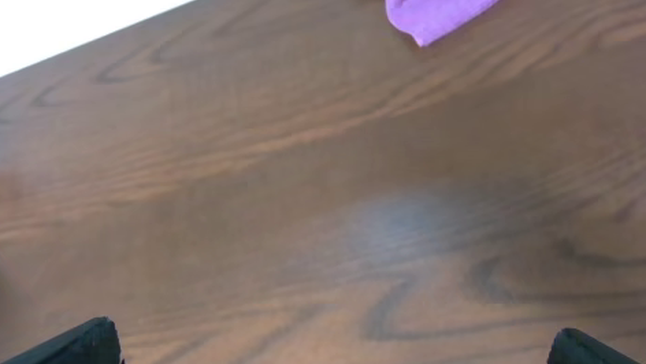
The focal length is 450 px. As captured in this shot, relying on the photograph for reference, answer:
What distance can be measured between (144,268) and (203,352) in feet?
0.40

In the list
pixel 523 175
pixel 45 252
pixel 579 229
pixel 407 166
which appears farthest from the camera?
pixel 45 252

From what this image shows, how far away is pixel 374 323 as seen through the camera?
1.211ft

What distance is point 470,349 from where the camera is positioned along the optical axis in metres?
0.34

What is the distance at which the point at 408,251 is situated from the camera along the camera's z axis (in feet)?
1.29

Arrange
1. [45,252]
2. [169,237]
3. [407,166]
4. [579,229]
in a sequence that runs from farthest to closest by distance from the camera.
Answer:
[45,252], [169,237], [407,166], [579,229]

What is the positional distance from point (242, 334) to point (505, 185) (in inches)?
10.76

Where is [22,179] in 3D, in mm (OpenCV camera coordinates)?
(-404, -2, 601)

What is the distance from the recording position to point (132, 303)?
1.475 feet

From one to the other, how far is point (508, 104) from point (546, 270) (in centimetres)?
17.3

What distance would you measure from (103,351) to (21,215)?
1.914ft

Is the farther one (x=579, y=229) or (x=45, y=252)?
(x=45, y=252)

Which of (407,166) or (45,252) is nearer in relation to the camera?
(407,166)

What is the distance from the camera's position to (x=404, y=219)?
41.1 cm

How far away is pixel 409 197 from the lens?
42.0cm

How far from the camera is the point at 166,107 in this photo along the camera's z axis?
0.59 meters

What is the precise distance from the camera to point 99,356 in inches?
3.43

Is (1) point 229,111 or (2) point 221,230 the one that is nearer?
(2) point 221,230

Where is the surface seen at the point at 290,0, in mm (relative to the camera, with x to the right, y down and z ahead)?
(-44, -253, 629)

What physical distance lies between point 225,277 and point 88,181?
0.833 ft

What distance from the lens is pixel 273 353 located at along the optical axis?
14.99 inches

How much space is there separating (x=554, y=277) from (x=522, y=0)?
0.33 m

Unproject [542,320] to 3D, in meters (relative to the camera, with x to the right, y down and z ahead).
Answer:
(0.170, 0.107, 0.334)
